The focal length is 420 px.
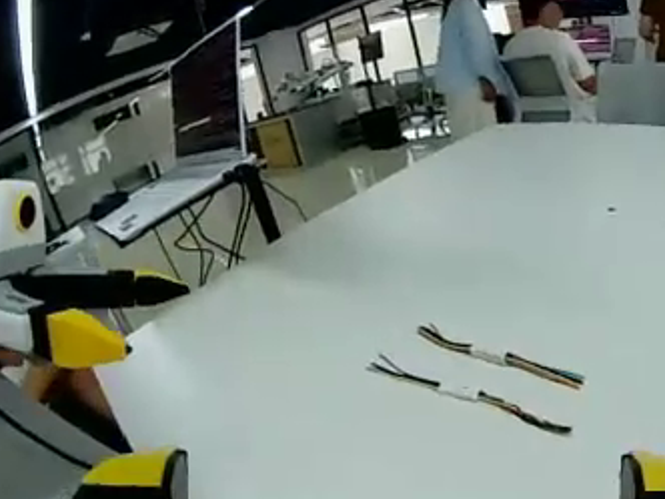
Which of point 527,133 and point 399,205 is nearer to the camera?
point 399,205

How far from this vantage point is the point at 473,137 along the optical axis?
43.64 inches

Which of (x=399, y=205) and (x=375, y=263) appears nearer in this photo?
(x=375, y=263)

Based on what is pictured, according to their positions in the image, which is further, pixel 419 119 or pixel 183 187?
pixel 419 119

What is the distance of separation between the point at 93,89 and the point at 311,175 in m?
3.499

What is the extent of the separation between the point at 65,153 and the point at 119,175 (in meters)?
0.880

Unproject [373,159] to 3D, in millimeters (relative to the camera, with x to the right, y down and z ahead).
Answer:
(434, -988, 4526)

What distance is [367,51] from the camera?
458.1cm

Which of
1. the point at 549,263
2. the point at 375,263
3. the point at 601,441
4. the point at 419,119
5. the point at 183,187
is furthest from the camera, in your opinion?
the point at 419,119

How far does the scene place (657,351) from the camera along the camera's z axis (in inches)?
10.11

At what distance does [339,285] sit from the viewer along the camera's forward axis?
534mm

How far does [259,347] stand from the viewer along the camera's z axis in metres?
0.455

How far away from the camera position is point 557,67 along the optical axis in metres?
2.004

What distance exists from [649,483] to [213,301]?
59.7cm

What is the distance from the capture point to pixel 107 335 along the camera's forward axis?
0.236m

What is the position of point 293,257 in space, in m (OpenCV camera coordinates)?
(-0.062, 0.012, 0.668)

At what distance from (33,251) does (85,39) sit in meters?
5.019

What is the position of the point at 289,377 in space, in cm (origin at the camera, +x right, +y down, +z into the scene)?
(-4.3, 12.2, 39.1)

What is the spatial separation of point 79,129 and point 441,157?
218.34 inches

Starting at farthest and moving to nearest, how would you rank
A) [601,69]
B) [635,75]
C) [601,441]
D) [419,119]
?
[419,119] > [601,69] > [635,75] > [601,441]

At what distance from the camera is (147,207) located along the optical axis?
0.678 m

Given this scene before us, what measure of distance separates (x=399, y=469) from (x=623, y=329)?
22.5 centimetres

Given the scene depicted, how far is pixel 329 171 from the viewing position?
179.01 inches
